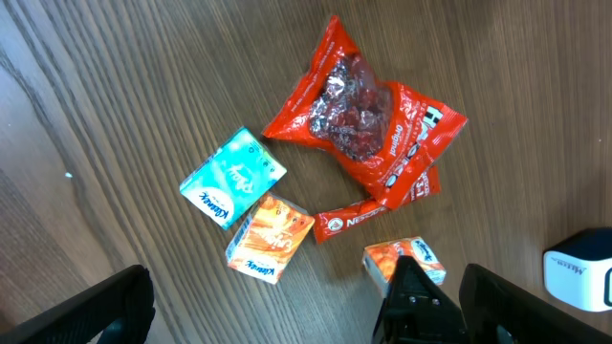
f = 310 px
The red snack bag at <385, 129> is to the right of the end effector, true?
yes
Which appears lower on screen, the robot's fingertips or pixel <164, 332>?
pixel <164, 332>
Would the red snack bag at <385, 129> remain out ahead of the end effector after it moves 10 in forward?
no
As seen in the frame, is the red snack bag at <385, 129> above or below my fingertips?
above
